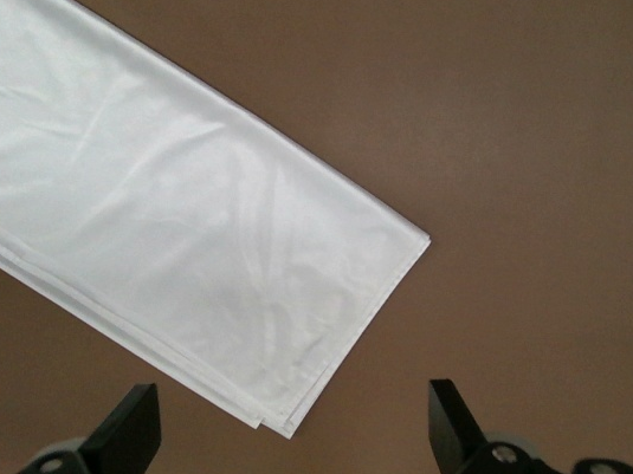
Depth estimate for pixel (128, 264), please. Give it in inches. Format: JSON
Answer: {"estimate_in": 24.4}
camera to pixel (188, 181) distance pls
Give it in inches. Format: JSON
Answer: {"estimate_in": 23.7}
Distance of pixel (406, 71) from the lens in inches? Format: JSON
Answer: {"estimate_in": 22.5}
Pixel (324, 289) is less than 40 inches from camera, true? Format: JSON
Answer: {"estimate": true}
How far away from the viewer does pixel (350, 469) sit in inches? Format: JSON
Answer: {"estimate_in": 25.3}
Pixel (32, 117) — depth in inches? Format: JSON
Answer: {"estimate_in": 23.7}
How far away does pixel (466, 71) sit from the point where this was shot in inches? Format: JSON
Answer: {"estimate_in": 22.3}
